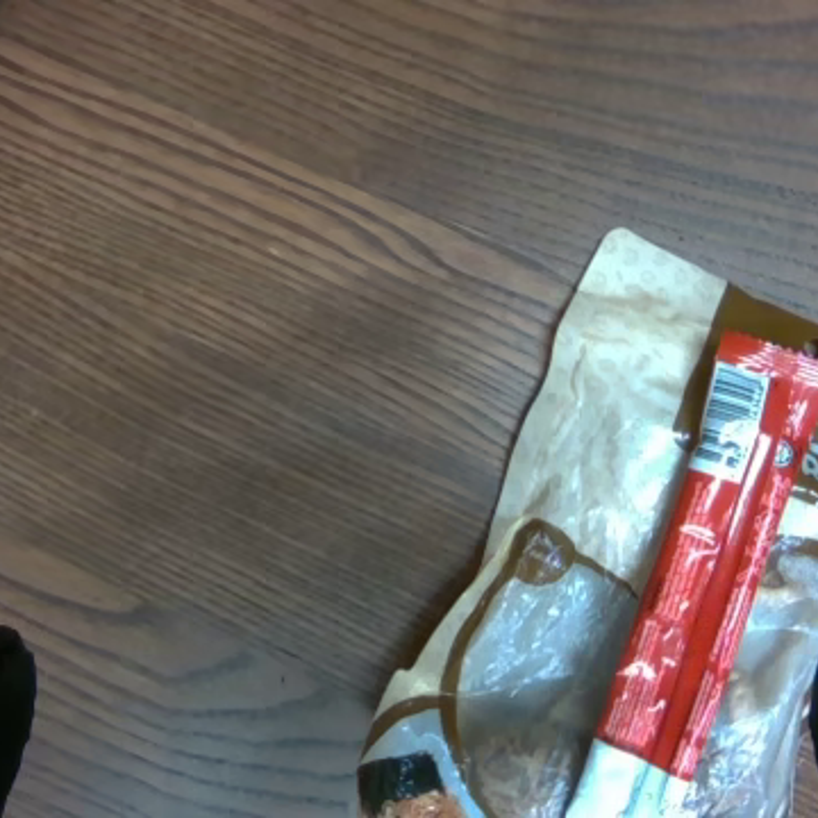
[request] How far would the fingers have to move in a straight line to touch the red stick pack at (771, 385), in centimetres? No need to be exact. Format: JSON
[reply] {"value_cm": 16}
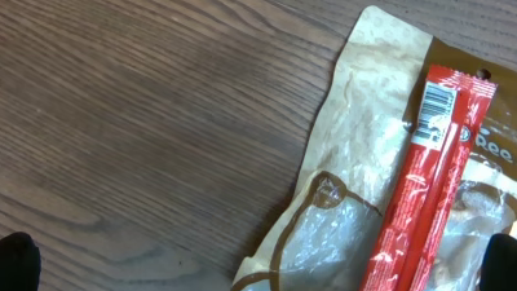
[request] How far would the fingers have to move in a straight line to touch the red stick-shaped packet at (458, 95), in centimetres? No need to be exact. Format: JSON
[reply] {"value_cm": 16}
